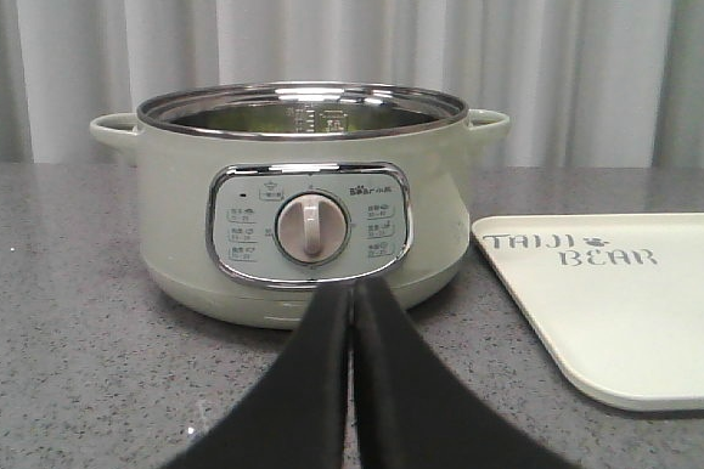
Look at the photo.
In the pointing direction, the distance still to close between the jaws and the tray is 25.6 cm.
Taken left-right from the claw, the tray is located 20.5 cm right.
